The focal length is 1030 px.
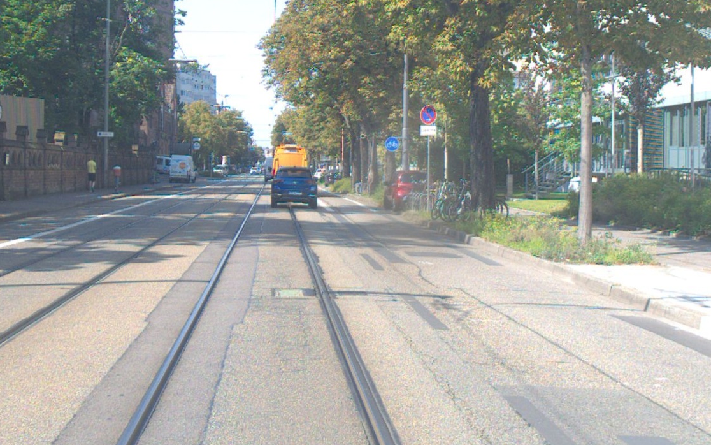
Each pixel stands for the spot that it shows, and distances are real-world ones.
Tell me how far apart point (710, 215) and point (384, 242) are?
711 cm

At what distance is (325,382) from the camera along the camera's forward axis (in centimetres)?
751

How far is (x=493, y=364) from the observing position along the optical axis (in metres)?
8.53

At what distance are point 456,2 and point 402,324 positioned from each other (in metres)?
16.0

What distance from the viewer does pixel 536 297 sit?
13.6 metres

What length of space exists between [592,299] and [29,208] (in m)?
26.9

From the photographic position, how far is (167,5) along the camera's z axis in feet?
226

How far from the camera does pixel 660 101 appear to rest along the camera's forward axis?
3593 centimetres

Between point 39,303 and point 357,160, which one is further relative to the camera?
point 357,160

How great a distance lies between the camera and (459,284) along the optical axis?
14598mm

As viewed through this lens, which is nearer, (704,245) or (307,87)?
(704,245)

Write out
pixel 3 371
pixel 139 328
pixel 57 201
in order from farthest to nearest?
pixel 57 201 → pixel 139 328 → pixel 3 371

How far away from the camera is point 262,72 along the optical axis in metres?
78.5

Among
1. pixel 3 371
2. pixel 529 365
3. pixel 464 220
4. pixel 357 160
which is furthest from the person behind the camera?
pixel 357 160

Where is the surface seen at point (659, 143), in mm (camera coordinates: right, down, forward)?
(12505, -3134, 43223)

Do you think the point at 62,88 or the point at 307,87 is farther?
the point at 307,87

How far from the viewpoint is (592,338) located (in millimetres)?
10288

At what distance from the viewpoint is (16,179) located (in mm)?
40879

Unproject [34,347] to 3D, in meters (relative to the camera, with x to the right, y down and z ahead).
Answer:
(-2.73, 1.01, 8.67)

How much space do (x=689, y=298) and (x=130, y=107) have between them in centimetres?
5738

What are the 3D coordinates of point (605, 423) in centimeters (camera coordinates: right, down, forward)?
(157, 119, 665)

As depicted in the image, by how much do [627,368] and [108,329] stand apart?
4.69 meters

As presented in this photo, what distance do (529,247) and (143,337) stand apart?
11.8 metres
